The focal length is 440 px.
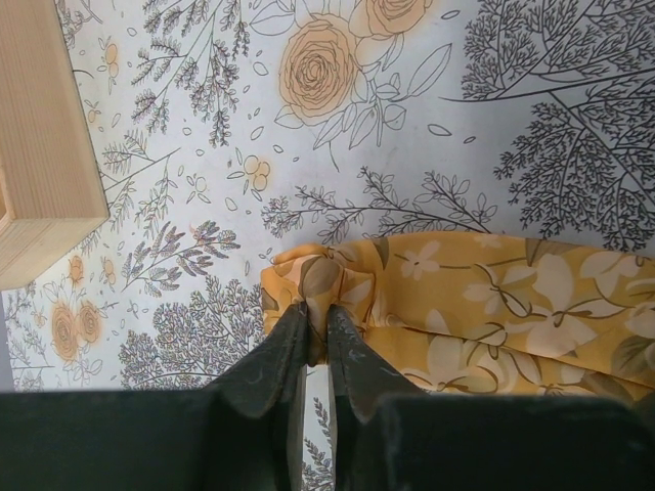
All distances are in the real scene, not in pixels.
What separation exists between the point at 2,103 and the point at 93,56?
0.197 feet

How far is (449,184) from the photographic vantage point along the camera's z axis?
149 mm

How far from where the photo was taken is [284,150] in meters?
0.190

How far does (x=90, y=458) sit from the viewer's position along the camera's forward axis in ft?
0.099

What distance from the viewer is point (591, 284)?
0.400 ft

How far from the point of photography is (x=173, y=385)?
0.250 meters

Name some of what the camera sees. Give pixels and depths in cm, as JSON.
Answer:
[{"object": "shiny golden-tan floral necktie", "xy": [523, 297], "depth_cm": 13.0}]

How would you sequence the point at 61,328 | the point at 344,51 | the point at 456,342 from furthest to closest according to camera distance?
1. the point at 61,328
2. the point at 344,51
3. the point at 456,342

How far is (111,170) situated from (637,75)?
0.873 feet

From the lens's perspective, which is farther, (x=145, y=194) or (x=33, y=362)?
(x=33, y=362)

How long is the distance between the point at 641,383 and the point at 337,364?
86 millimetres

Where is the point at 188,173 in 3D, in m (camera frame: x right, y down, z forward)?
(-0.072, -0.037, 0.228)

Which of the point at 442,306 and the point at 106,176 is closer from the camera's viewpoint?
the point at 442,306

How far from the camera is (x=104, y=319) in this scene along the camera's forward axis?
290 mm

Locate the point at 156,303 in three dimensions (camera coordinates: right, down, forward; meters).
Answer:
(-0.099, 0.034, 0.254)

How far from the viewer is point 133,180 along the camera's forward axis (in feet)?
0.845

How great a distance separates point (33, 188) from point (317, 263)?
0.636 feet

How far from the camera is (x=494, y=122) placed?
13.9cm
